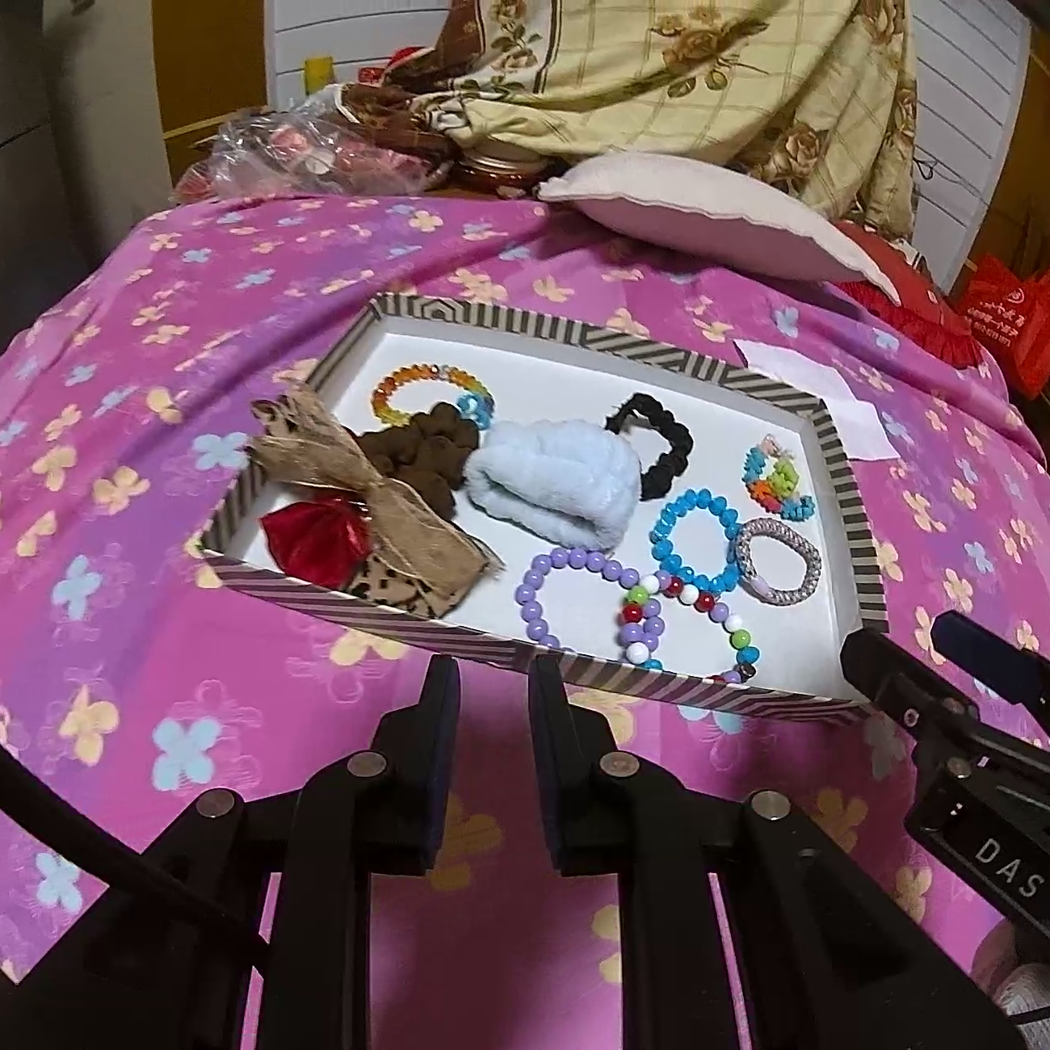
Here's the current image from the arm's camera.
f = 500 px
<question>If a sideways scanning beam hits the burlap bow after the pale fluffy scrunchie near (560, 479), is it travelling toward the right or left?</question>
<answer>Left.</answer>
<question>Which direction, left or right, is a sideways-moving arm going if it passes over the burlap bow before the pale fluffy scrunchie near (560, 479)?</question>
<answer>Right.</answer>
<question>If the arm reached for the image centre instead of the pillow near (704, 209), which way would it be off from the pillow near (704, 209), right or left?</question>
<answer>Left.</answer>
